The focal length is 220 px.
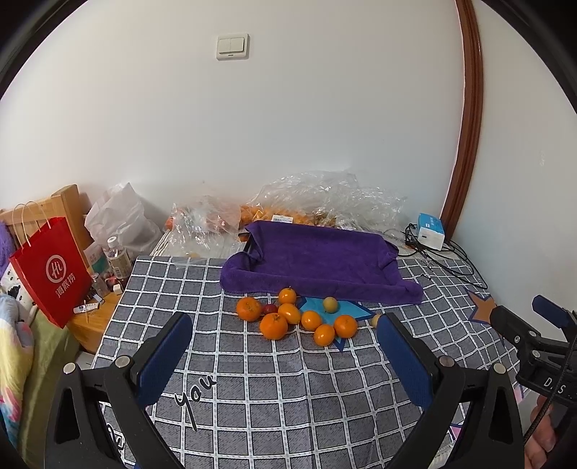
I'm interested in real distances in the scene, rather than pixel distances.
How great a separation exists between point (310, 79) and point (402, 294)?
23.27 inches

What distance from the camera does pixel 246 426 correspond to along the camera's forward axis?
205 millimetres

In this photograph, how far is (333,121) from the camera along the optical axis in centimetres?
54.5

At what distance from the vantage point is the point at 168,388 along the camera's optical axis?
8.92 inches

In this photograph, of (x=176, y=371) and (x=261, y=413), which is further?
(x=176, y=371)

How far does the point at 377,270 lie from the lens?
0.472m

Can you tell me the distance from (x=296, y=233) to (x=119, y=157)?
65.4 cm

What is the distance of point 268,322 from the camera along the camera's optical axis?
313 millimetres

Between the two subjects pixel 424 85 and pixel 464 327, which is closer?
pixel 464 327

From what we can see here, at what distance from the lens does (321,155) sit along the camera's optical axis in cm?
60.1

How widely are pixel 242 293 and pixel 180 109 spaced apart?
54.9 centimetres

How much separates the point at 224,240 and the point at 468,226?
810mm

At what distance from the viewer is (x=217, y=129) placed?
0.544 meters

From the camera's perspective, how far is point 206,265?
1.447 ft

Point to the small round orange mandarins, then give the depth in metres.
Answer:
(273, 325), 0.310 metres

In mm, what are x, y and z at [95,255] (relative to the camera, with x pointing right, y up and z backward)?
(-654, -16, -554)

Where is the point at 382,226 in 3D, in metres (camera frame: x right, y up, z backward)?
(0.296, 0.073, -0.625)

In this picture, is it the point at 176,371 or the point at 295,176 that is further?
the point at 295,176
